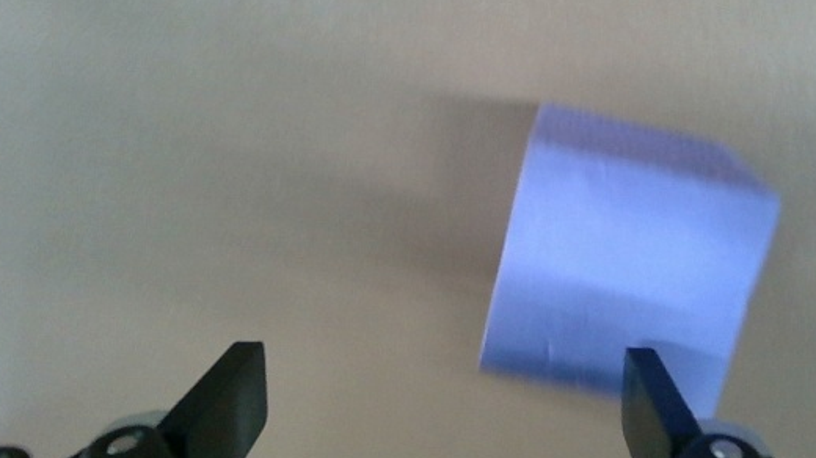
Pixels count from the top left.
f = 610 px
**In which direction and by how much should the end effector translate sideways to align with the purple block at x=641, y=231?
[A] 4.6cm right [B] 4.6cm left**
[A]

